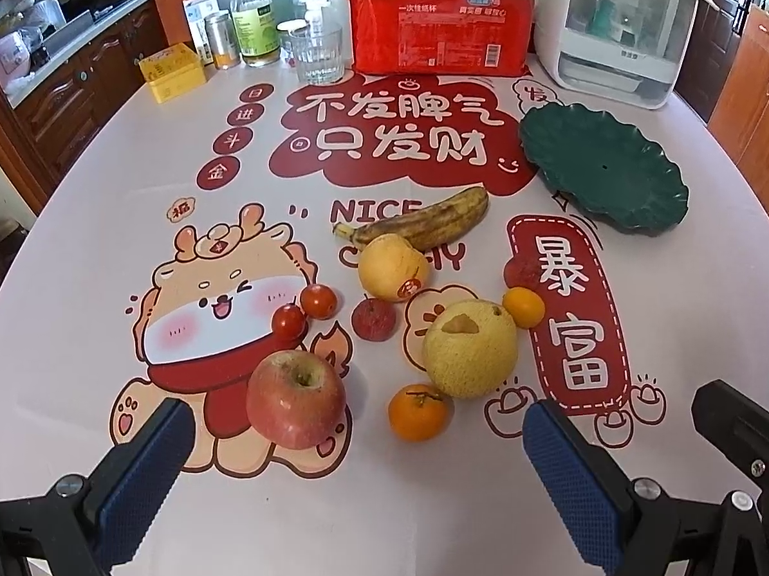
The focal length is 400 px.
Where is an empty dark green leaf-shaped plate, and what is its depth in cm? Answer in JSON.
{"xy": [605, 168], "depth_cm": 40.8}
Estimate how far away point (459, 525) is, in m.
0.230
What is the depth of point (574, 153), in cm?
42.1
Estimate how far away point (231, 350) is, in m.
0.316
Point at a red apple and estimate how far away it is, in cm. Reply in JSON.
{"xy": [296, 399], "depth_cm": 23.6}
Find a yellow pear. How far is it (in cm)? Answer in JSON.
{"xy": [470, 349], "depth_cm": 24.6}
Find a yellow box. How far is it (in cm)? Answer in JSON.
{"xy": [172, 72], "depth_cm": 55.8}
